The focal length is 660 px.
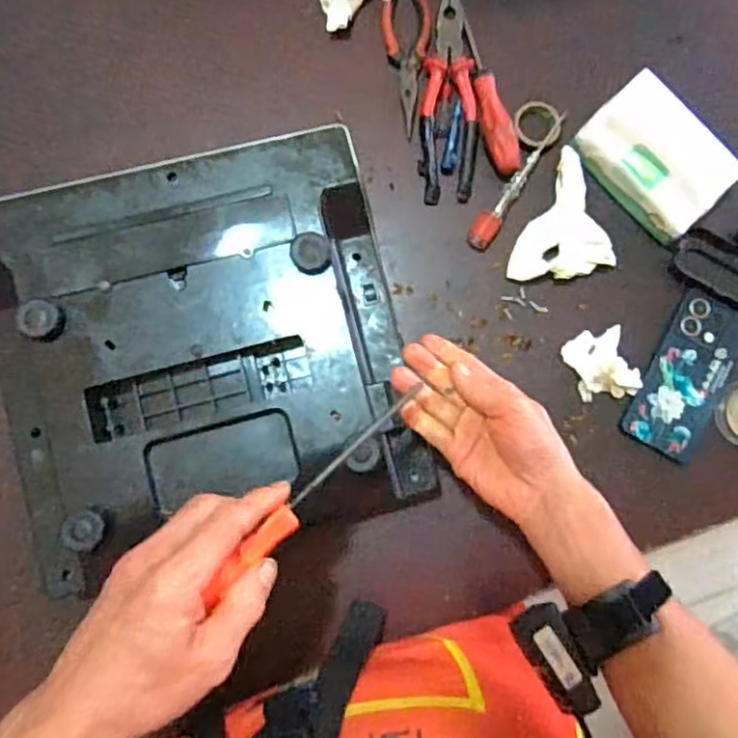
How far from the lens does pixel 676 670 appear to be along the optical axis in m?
0.401

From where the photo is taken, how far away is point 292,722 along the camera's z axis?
458mm

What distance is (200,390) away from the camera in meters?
0.575

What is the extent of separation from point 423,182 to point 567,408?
26.4 cm

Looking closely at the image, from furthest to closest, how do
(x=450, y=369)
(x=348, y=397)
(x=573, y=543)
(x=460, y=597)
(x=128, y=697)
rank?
(x=460, y=597), (x=348, y=397), (x=450, y=369), (x=573, y=543), (x=128, y=697)

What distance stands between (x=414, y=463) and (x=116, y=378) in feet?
0.835

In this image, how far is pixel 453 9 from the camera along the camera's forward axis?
638 millimetres

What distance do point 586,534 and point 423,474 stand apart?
165 mm

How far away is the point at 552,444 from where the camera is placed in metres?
0.465

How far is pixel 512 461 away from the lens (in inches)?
18.48

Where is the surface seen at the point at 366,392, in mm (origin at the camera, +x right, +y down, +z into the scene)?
(0, 18, 553)

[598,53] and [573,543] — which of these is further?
[598,53]

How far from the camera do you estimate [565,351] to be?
630 millimetres

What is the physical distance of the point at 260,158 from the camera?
566 mm

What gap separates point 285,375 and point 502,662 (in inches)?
11.51

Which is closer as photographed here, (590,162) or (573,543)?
(573,543)

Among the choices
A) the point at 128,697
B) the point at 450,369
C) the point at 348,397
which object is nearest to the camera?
the point at 128,697

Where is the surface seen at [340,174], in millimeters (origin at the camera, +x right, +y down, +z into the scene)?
(-23, -168, 568)

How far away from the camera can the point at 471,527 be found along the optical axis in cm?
62.3

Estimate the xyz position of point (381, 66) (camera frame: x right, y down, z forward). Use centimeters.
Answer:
(1.5, -30.7, 66.2)

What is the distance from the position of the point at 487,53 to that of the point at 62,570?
2.016ft

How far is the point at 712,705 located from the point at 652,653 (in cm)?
4.2
